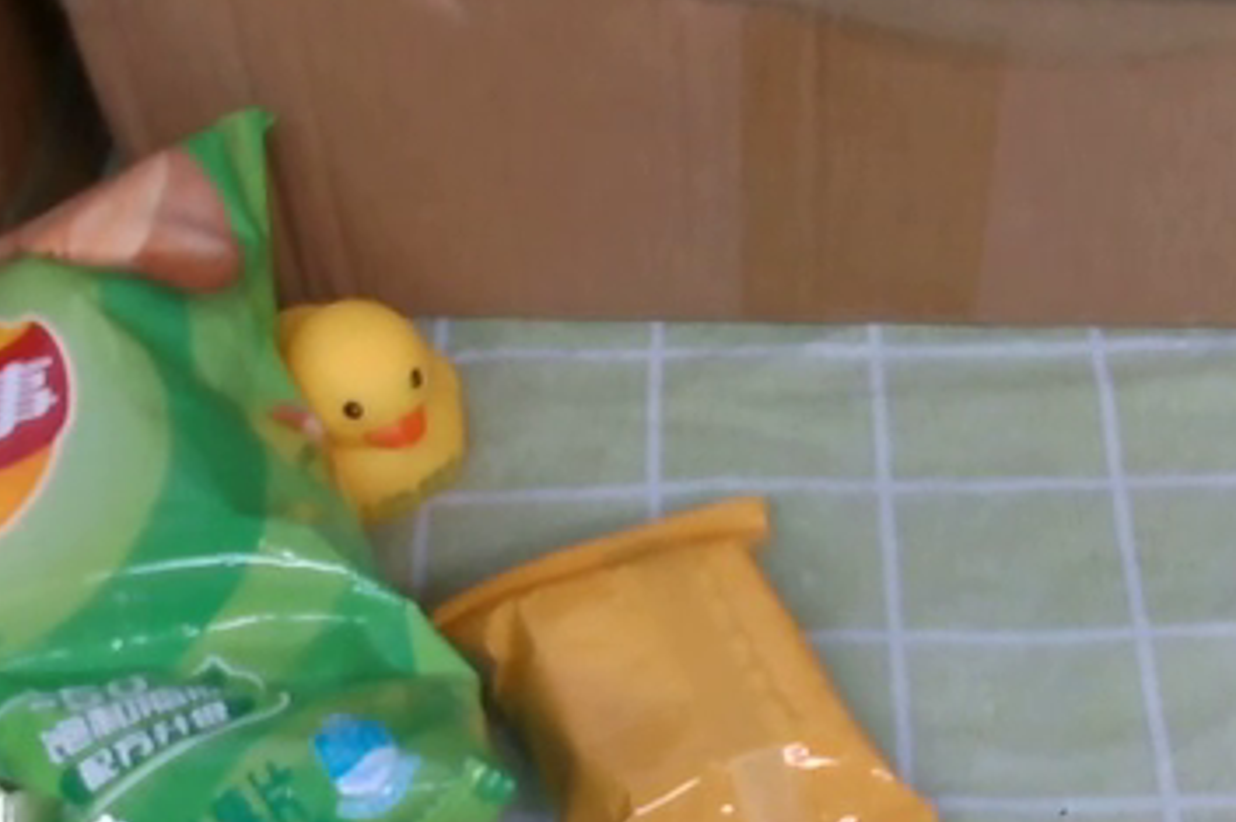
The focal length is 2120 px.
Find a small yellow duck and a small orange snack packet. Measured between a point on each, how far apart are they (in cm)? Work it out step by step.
Small yellow duck: at (383, 397), depth ≈ 41.4 cm
Small orange snack packet: at (716, 781), depth ≈ 36.9 cm
Gap across the image ≈ 9.7 cm
Depth gap = 41.4 - 36.9 = 4.5 cm
Distance = √(gap across the image² + depth gap²) = √(9.7² + 4.5²) = 10.7 cm
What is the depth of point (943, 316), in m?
0.465
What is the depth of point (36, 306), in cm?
36.5
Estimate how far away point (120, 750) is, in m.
0.320
